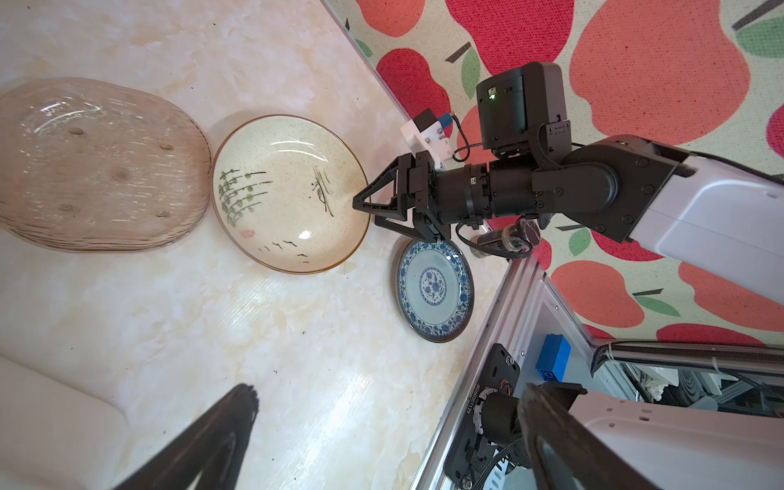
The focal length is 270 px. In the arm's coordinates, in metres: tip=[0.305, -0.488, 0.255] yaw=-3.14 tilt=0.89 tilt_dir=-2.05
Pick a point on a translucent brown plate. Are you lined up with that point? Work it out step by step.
Translucent brown plate: at (97, 165)
Where the gripper would land, going straight down: (271, 353)
Gap right in the image: about -0.168 m
Gap up in the image: about 0.156 m
Image right, in the arm's axes = (cos(yaw), sin(yaw)) = (cos(-3.14), sin(-3.14)) = (-1.000, -0.002)
Image up, in the arm's axes = (-sin(yaw), cos(yaw)) = (0.002, -1.000)
Move = gap right * image right + gap up * image up = -0.168 * (-1.000, -0.002) + 0.156 * (0.002, -1.000) = (0.168, -0.156) m
Goal = tip + move = (0.305, -0.488) + (0.168, -0.156) = (0.473, -0.644) m
Length of the move = sqrt(0.168^2 + (-0.156)^2) = 0.229 m
Lined up (within 0.02 m)? 0.229 >= 0.02, so no
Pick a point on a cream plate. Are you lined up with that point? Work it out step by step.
Cream plate: at (288, 193)
Where the gripper would land, going straight down: (271, 353)
Gap right in the image: about 0.000 m
Gap up in the image: about 0.173 m
Image right, in the arm's axes = (cos(yaw), sin(yaw)) = (cos(-3.14), sin(-3.14)) = (-1.000, -0.002)
Image up, in the arm's axes = (-sin(yaw), cos(yaw)) = (0.002, -1.000)
Move = gap right * image right + gap up * image up = 0.000 * (-1.000, -0.002) + 0.173 * (0.002, -1.000) = (0.000, -0.173) m
Goal = tip + move = (0.305, -0.488) + (0.000, -0.173) = (0.305, -0.661) m
Length of the move = sqrt(0.000^2 + (-0.173)^2) = 0.173 m
Lined up (within 0.02 m)? 0.173 >= 0.02, so no
